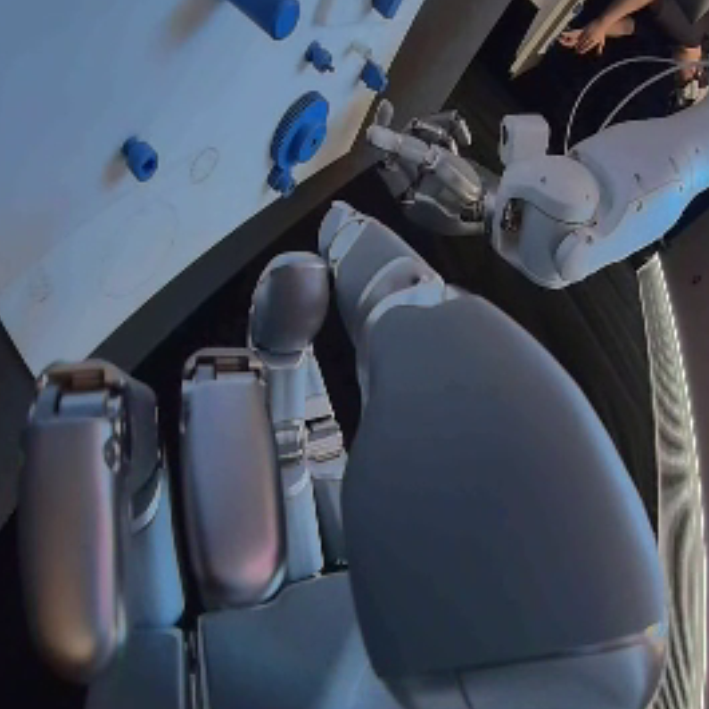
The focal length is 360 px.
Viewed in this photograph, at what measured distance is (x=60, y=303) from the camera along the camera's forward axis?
0.16 metres

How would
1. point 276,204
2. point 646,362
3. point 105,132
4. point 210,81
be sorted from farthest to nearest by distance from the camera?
1. point 646,362
2. point 276,204
3. point 210,81
4. point 105,132

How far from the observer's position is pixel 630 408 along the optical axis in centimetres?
139.0

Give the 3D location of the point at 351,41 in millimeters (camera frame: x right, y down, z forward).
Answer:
(-5, -206, 256)

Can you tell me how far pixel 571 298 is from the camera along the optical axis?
1431 mm

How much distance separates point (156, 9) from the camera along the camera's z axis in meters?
0.10

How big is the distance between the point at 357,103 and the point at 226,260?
0.19 meters

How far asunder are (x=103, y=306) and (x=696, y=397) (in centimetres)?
223.6

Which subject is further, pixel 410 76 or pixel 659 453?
pixel 659 453

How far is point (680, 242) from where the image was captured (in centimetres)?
205.9

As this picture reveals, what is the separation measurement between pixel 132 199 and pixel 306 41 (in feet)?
0.46

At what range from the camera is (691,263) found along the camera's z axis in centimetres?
185.6

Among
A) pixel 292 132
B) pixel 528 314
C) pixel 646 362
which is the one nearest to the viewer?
pixel 292 132

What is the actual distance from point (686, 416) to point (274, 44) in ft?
6.88

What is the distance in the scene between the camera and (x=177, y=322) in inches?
13.35

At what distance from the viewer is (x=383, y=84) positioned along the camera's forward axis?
1.009 ft

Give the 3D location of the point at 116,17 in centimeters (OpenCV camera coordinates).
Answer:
(-8.5, -9.3, 9.0)

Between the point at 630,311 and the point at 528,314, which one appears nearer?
the point at 528,314

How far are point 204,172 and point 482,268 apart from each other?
1.07m

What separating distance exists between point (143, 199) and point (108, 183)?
42 millimetres

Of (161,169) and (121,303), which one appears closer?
(161,169)

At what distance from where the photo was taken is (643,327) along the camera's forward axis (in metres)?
1.91

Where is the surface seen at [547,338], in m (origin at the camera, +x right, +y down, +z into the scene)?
(0.702, -0.048, 1.203)
